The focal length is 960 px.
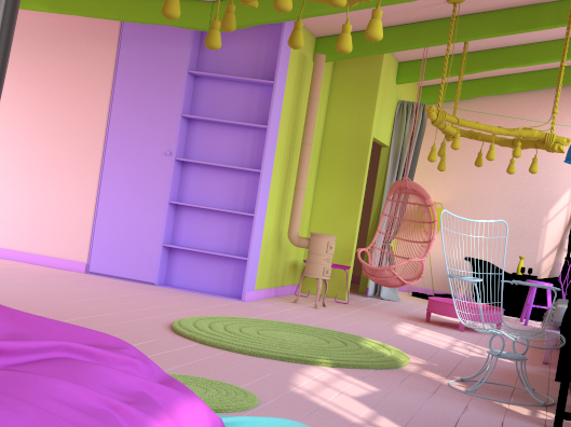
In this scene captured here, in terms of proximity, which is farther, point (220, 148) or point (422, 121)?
point (422, 121)

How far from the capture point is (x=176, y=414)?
12.4 feet

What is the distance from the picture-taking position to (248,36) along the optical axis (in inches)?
414

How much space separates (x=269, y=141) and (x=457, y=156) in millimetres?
5588

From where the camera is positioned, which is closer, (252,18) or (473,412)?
(473,412)

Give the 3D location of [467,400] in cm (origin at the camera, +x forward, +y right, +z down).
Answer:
(618, 120, 123)

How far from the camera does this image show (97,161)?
10.7m

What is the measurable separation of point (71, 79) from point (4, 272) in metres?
2.39

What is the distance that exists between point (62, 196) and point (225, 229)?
186cm

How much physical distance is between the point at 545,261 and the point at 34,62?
8070 millimetres

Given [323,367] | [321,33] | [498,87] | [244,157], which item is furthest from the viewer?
[498,87]

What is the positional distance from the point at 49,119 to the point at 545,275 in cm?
784

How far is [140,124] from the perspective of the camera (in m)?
10.6

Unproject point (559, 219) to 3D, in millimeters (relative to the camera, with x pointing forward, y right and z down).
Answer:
(14531, 4225, 87)

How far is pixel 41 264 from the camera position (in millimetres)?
10834

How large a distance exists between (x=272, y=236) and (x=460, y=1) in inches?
129

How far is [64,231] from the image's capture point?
35.4 ft

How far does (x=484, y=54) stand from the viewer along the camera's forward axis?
12.8 m

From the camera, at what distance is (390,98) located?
42.3 feet

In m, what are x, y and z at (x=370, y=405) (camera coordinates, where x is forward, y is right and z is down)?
(5.55, 0.50, 1.13)

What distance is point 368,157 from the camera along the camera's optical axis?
39.7 ft

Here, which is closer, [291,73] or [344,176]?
[291,73]

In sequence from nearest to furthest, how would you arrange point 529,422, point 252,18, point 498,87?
1. point 529,422
2. point 252,18
3. point 498,87
